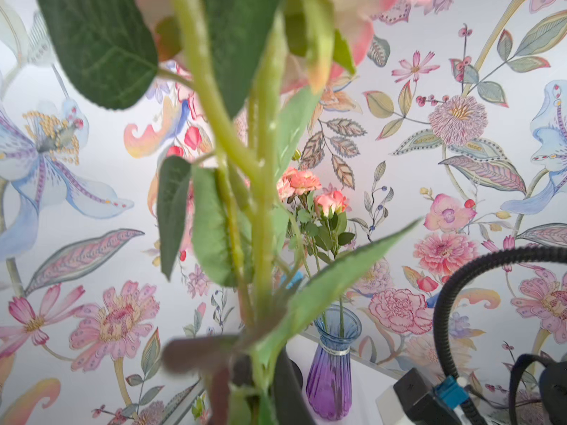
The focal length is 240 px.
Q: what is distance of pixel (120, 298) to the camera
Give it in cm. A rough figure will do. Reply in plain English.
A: From the viewpoint of this photo, pixel (120, 298) is 38 cm away.
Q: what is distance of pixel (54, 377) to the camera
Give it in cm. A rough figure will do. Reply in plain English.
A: From the viewpoint of this photo, pixel (54, 377) is 31 cm away.
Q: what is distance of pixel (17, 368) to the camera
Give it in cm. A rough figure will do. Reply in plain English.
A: From the viewpoint of this photo, pixel (17, 368) is 27 cm away.
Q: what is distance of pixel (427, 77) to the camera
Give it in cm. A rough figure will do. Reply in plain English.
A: From the viewpoint of this photo, pixel (427, 77) is 54 cm away.
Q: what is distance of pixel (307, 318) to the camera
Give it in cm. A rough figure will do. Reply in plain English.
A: From the viewpoint of this photo, pixel (307, 318) is 8 cm away.
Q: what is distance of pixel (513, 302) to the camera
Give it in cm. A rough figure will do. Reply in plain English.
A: From the viewpoint of this photo, pixel (513, 302) is 58 cm away.
